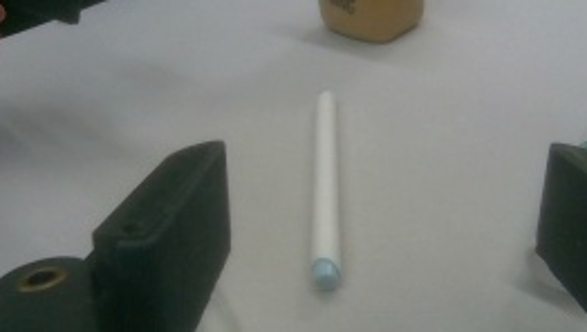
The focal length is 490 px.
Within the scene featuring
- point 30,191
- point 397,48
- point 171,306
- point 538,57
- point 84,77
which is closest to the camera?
point 171,306

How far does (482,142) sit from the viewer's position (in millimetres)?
260

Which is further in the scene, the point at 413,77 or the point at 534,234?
the point at 413,77

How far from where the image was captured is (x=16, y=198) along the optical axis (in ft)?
0.958

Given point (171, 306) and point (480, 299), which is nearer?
point (171, 306)

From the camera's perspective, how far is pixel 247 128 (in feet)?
1.010

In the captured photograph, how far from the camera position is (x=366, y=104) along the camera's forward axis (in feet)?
1.011

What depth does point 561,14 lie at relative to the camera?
36.4 cm

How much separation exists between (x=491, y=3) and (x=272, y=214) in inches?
11.36

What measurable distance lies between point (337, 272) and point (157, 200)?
13.4 cm

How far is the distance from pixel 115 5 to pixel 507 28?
0.400 meters

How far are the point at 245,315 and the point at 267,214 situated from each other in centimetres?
5.7

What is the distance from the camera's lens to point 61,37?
48.0 centimetres

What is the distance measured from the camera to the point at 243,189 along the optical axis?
264 mm

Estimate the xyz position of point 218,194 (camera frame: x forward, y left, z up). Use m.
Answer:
(0.096, 0.014, -0.005)

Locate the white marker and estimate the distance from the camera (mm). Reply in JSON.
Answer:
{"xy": [325, 187], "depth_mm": 239}

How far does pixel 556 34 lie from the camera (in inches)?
13.36

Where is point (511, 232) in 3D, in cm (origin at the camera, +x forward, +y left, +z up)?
(21.0, -9.7, -3.0)
